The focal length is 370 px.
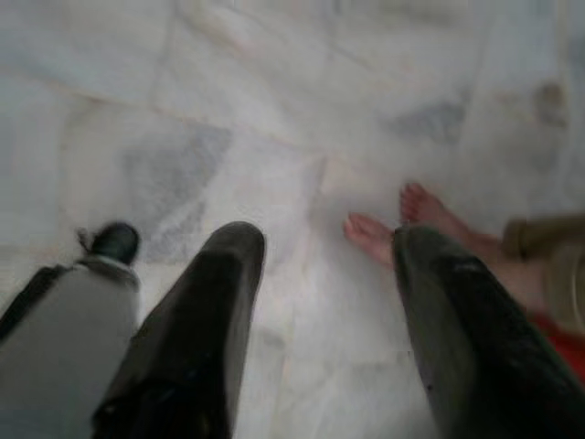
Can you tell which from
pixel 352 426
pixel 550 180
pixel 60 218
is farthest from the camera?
pixel 550 180

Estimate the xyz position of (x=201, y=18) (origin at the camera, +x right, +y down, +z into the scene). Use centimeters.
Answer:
(-14.9, -32.7, 59.8)

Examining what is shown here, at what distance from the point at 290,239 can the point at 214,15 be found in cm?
40.9

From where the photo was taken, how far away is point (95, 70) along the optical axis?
55.9 centimetres

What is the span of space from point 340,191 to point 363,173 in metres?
0.062

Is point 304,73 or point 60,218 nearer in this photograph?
point 60,218

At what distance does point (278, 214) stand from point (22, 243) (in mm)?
408

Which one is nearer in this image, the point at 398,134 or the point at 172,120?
the point at 172,120

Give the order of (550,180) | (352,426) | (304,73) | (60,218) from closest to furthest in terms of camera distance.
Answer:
1. (60,218)
2. (304,73)
3. (352,426)
4. (550,180)

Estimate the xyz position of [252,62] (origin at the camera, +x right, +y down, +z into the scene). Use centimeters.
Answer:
(-6.8, -26.8, 63.1)

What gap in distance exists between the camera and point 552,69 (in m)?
0.886

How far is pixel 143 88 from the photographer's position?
1.910ft

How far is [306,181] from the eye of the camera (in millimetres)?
686

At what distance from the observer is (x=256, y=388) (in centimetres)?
69.4

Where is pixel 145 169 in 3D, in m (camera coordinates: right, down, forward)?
(-0.240, -0.076, 0.596)

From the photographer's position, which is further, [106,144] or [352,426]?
[352,426]

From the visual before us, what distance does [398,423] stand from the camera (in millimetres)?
834

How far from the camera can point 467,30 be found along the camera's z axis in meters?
0.819

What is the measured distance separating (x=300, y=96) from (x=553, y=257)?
0.467 m

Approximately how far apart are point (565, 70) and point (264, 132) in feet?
2.627

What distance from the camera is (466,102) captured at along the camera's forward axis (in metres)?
0.828

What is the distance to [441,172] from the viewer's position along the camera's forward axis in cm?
81.9

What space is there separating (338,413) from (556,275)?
0.524 meters
